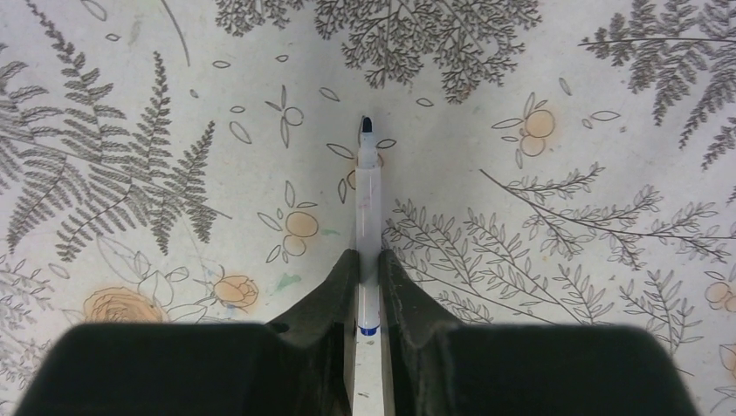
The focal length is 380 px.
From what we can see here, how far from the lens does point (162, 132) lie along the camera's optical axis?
139 mm

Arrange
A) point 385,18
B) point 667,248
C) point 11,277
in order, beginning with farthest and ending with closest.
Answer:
point 11,277 → point 667,248 → point 385,18

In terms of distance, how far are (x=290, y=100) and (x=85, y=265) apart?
0.382 feet

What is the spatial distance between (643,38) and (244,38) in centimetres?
13.0

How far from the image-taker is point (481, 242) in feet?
0.485

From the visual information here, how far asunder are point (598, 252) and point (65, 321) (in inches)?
9.20

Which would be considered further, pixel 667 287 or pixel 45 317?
pixel 45 317

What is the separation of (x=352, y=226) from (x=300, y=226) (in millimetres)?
20

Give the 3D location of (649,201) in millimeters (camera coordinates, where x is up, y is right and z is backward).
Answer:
(2, 105, -138)

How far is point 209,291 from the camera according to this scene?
162 mm

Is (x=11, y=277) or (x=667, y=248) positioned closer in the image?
(x=667, y=248)

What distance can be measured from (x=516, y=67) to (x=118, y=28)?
13.4cm

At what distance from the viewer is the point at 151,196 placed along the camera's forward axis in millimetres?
148

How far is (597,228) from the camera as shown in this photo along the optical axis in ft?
0.469

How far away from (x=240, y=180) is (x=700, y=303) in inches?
7.55

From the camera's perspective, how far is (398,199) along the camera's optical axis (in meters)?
0.143

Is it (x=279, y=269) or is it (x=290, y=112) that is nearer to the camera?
(x=290, y=112)

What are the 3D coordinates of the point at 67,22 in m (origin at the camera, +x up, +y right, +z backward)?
(0.062, -0.101, -0.127)

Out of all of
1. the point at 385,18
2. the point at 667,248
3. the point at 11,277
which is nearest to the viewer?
the point at 385,18

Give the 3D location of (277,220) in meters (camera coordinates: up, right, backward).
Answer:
(-0.005, -0.036, -0.149)

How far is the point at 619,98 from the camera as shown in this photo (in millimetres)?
126

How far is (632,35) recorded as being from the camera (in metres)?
0.120

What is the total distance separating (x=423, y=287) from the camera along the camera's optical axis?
156 millimetres
